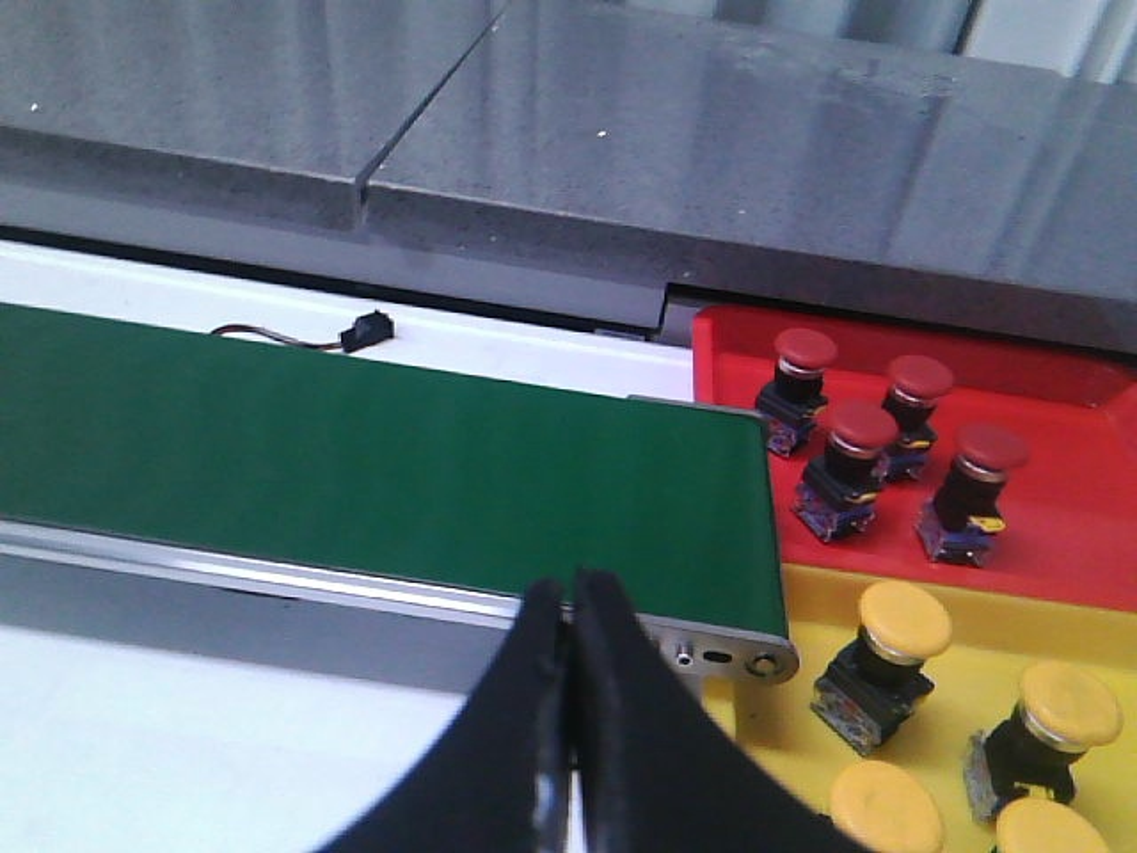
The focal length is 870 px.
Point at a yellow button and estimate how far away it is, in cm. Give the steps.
Location: (878, 804)
Edges: (830, 806), (935, 806)
Size in pixels = 935 − 830 = 105 px
Real size ≈ 3.6 cm
Depth = focal length × real size / size in pixels = 870 × 3.6 / 105 = 29.8 cm
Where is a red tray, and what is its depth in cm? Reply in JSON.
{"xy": [1068, 542], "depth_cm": 52.7}
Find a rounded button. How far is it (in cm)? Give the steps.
Location: (1036, 825)
Edges: (997, 825), (1091, 825)
Size in pixels = 1091 − 997 = 94 px
Real size ≈ 3.2 cm
Depth = focal length × real size / size in pixels = 870 × 3.2 / 94 = 29.6 cm
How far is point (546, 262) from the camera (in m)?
0.627
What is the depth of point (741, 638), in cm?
35.8
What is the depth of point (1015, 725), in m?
0.363
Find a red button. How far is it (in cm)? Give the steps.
Location: (811, 350)
Edges: (775, 348), (835, 348)
Size in pixels = 835 − 775 = 60 px
Real size ≈ 3.6 cm
Depth = focal length × real size / size in pixels = 870 × 3.6 / 60 = 52.2 cm
